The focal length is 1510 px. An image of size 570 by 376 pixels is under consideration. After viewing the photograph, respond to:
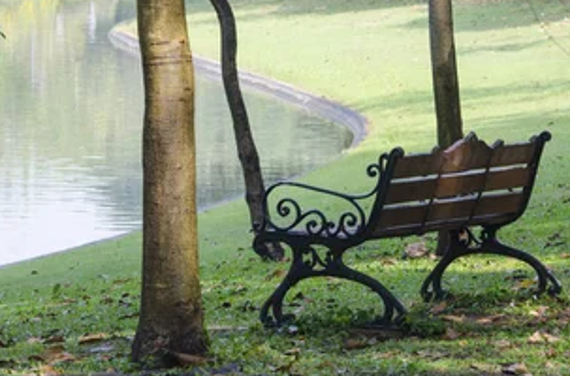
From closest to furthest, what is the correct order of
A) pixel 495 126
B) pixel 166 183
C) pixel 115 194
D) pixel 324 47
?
pixel 166 183, pixel 115 194, pixel 495 126, pixel 324 47

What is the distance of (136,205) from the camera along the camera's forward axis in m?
21.5

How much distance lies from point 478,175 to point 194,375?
10.1 ft

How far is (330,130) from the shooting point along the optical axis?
30.3 meters

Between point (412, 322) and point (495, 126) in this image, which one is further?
point (495, 126)

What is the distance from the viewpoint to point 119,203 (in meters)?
21.7

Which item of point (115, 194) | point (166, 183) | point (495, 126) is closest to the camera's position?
point (166, 183)

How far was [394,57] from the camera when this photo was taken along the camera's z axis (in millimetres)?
41496

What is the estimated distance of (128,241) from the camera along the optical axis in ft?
58.6

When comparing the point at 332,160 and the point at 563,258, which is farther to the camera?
the point at 332,160

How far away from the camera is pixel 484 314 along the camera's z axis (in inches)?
354

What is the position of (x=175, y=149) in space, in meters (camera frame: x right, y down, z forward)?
(-0.56, -0.20, 7.78)

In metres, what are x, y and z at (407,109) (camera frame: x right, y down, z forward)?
(2.51, -1.61, 31.09)

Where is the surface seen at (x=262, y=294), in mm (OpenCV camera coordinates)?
(-167, 785, 11200)

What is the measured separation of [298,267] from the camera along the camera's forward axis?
9272 millimetres

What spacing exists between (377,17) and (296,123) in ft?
73.1

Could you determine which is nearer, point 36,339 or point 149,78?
point 149,78

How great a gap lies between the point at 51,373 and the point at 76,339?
1.76 meters

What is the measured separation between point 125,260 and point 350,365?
8.56 m

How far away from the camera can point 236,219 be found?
19.2 metres

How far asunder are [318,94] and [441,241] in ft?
76.7

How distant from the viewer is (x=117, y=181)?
23546 millimetres

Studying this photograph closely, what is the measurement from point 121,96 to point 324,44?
12.7 meters
